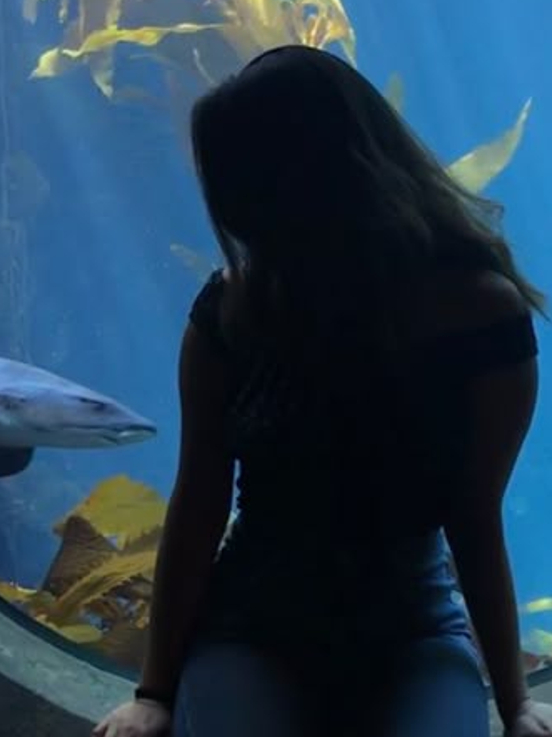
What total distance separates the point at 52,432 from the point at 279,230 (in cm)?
276

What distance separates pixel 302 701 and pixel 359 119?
2.29 feet

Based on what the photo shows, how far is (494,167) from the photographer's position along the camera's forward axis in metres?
6.12

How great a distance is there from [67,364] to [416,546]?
40.4 ft

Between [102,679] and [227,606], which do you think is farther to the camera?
[102,679]

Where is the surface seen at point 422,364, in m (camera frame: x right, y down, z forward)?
(0.18, -0.01, 1.41)

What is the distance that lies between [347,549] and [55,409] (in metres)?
2.69

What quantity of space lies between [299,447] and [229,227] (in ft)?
0.94

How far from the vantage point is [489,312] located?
140 cm

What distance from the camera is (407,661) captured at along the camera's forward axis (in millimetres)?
1415

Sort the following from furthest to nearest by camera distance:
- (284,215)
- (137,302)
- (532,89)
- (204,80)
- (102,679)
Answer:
1. (532,89)
2. (137,302)
3. (204,80)
4. (102,679)
5. (284,215)

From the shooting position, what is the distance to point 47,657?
6.00 ft

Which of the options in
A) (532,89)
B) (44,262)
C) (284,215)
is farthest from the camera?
(532,89)

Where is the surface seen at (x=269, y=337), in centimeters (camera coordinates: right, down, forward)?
(-1, -4, 143)

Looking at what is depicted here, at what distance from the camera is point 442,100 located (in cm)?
2283

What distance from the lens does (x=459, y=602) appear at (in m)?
1.52

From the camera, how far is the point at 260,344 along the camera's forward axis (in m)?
1.44

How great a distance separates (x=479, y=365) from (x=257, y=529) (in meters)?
0.35

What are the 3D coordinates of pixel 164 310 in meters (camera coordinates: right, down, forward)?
(-1.75, -0.92, 17.67)

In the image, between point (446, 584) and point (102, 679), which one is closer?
point (446, 584)

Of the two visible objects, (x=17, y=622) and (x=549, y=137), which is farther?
(x=549, y=137)

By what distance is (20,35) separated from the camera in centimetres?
1178

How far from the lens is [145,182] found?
1456 centimetres
